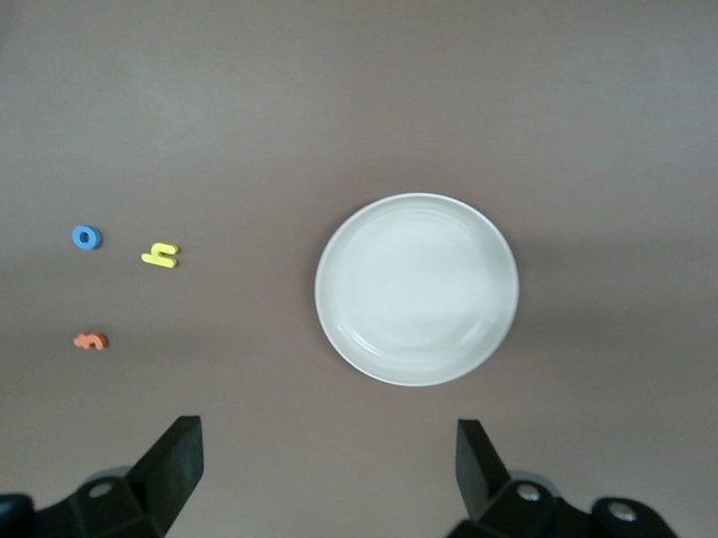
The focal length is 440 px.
Q1. Find the real distance, not the image one, between pixel (x=290, y=142) and pixel (x=541, y=50). A rough figure will do. Say it as you would aloud.
A1. twenty-five centimetres

Q2. At what distance from the camera does pixel (x=191, y=353) appear? A rough figure will do. Say it as you would aloud.
A2. forty-eight centimetres

Q3. Depth estimate for pixel (x=438, y=500), please. A rough figure will do. Say it as you would aloud.
A3. fifty-one centimetres

Q4. Determine whether pixel (x=334, y=467) is positioned at a distance of less than 70 centimetres from the camera.
A4. yes

Q5. Determine the distance from pixel (x=508, y=249) to pixel (x=362, y=233). A rough figure will do. Say it as you would aloud.
A5. fourteen centimetres

Q6. please estimate depth for pixel (x=362, y=233)
A rough figure will do. Say it as you would aloud.
A6. forty-three centimetres

